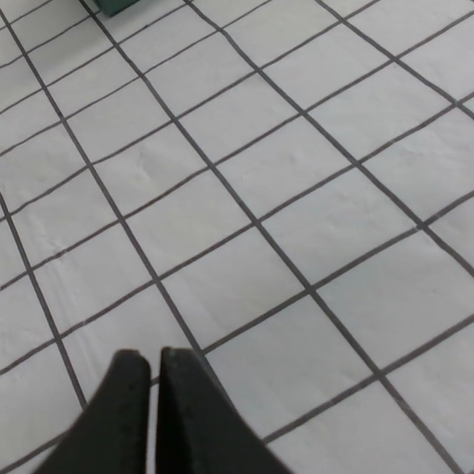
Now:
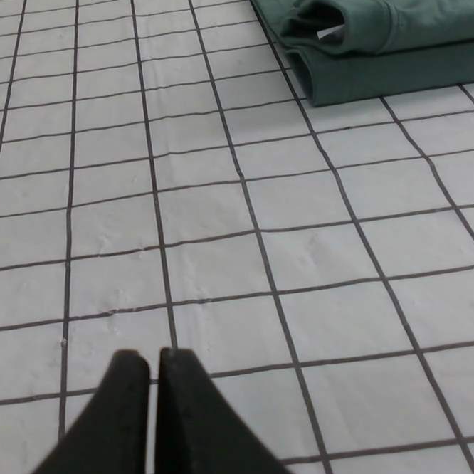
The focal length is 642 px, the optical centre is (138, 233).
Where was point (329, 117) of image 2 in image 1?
[127, 22]
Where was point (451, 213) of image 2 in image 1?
[256, 76]
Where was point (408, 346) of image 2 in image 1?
[247, 221]
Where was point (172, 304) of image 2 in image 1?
[32, 269]
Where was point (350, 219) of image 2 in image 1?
[169, 119]
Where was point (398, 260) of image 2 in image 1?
[220, 143]
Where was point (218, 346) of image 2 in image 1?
[84, 291]
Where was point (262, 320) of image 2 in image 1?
[116, 250]
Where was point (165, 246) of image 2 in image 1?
[10, 214]
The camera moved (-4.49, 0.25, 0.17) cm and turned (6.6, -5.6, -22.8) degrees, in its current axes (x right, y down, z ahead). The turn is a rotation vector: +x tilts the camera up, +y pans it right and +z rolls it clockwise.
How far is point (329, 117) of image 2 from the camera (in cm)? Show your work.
Match in image 1: (127, 22)
Lens distortion: small
Without the rotation = (127, 22) rotated by (-6.6, 5.6, 22.8) degrees = (254, 122)
Parallax in x = 254 − 329 = -75 px
Pixels from centre = 254 − 138 = 116 px
Depth = (focal length × move right − pixels from centre × move ahead) / parallax = (642 × (-4.49) − 116 × 0.17) / (-75) = (-2882.58 − 19.72) / (-75) = -2902.3 / (-75) = 38.7 cm
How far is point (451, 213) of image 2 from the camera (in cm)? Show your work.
Match in image 1: (256, 76)
Lens distortion: small
Without the rotation = (256, 76) rotated by (-6.6, 5.6, 22.8) degrees = (356, 218)
Parallax in x = 356 − 451 = -95 px
Pixels from centre = 356 − 138 = 218 px
Depth = (focal length × move right − pixels from centre × move ahead) / parallax = (642 × (-4.49) − 218 × 0.17) / (-95) = (-2882.58 − 37.06) / (-95) = -2919.64 / (-95) = 30.7 cm
